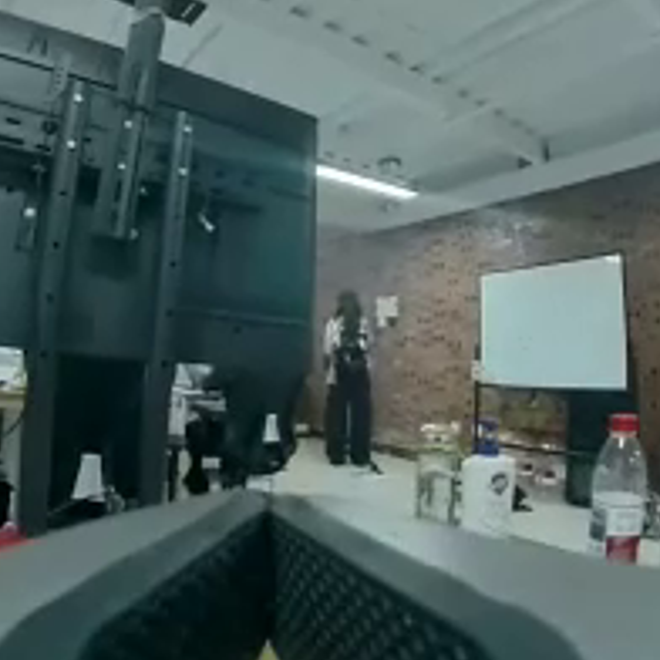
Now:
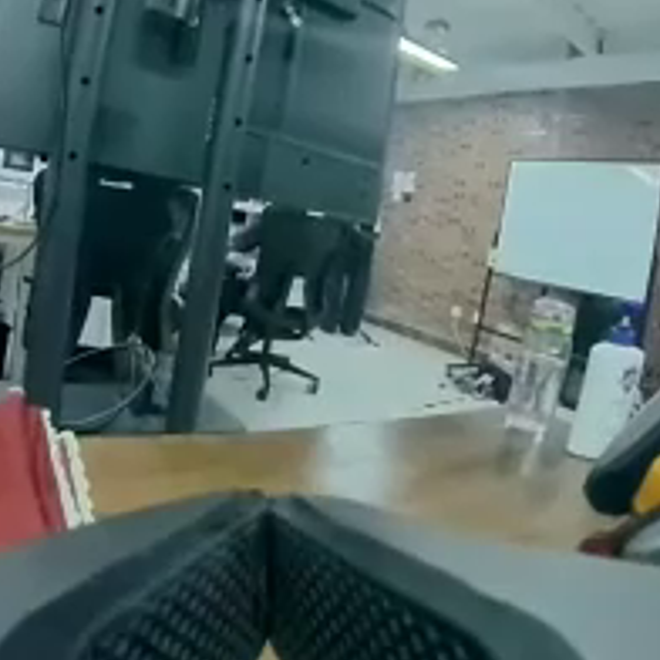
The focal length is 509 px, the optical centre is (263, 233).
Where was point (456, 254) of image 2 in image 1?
[446, 370]
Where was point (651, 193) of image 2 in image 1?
[614, 282]
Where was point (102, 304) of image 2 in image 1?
[92, 459]
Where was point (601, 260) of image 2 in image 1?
[577, 356]
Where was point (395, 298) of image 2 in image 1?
[395, 422]
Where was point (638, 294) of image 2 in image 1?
[619, 381]
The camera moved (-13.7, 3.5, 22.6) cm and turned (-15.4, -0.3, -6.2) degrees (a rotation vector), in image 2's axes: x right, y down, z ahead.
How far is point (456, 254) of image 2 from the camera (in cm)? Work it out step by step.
Same point in image 1: (446, 370)
Lens distortion: too large to triangulate
Depth ≈ 480.8 cm
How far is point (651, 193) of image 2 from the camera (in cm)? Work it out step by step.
Same point in image 1: (614, 282)
Lens distortion: too large to triangulate
Depth ≈ 286.6 cm
